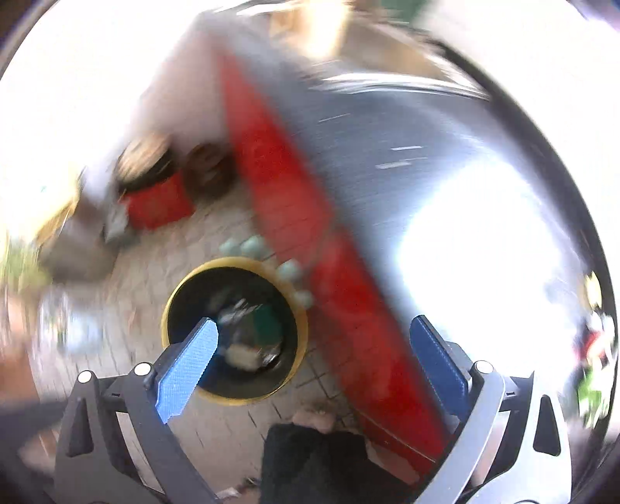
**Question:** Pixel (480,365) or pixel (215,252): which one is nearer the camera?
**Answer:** pixel (480,365)

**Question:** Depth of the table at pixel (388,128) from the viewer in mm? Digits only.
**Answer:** 202

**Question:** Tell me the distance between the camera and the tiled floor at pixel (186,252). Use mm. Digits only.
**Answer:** 890

